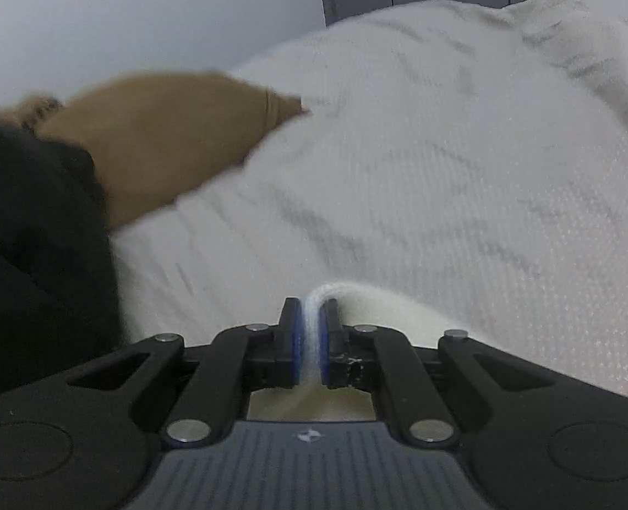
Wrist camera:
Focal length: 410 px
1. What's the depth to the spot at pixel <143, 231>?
The spot at pixel <143, 231> sits about 29.5 cm away.
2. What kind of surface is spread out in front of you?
It is a rumpled, pale grey or white fabric cover.
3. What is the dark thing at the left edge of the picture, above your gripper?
A piece of black or dark cloth
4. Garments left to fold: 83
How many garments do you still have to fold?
You still have 83 garments to fold.
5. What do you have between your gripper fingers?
A fold of cream-white fabric
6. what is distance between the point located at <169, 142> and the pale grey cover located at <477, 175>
Around 25.2 cm, point to point.
